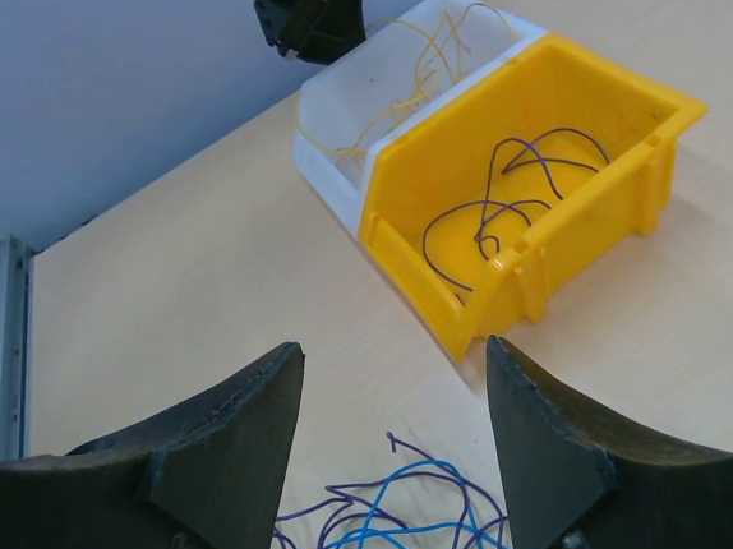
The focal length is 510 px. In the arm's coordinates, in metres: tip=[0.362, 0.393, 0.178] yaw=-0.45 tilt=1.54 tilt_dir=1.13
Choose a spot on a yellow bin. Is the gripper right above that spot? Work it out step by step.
Yellow bin: pixel (511, 295)
Spot straight below the gripper: (484, 490)
Error right in the picture ≈ 0.032 m
Error up in the picture ≈ 0.088 m
Picture right, in the arm's axes = (cos(yaw), sin(yaw)) = (cos(-0.45), sin(-0.45)) = (0.900, -0.435)
Picture up, in the arm's axes = (-sin(yaw), cos(yaw)) = (0.435, 0.900)
Move = error right * picture right + error up * picture up = 0.032 * (0.900, -0.435) + 0.088 * (0.435, 0.900) = (0.067, 0.065) m
New position = tip + move = (0.362, 0.393) + (0.067, 0.065) = (0.429, 0.458) m
Length of the move = sqrt(0.067^2 + 0.065^2) = 0.093 m
Lined up (within 0.02 m)? 0.093 >= 0.02, so no
